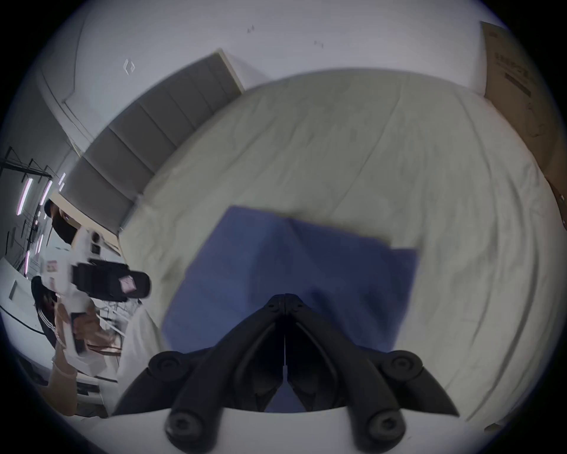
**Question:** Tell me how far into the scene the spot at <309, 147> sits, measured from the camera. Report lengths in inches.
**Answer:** Somewhere near 9.7 inches.

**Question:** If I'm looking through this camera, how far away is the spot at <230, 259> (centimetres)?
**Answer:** 19.5 centimetres or so.

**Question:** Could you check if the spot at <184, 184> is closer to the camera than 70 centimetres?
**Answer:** Yes.

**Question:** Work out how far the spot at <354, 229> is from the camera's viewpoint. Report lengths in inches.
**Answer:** I'd estimate 6.3 inches.

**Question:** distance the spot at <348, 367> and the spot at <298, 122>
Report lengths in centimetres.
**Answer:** roughly 37.0 centimetres

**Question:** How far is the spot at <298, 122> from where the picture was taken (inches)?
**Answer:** Looks like 11.9 inches.

